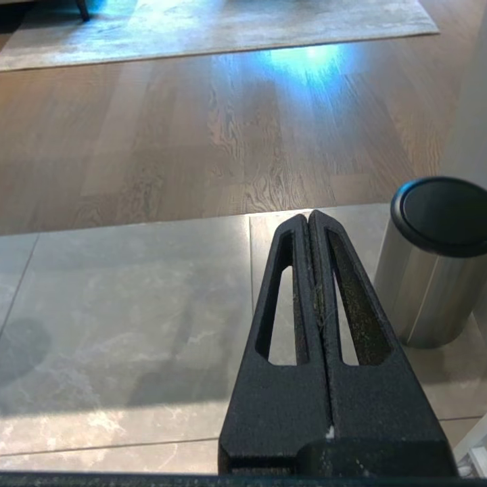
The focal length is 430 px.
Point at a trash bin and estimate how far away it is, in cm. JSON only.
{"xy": [448, 227], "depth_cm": 75.3}
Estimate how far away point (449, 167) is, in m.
1.02
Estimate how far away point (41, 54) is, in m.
1.93
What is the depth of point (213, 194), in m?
1.27
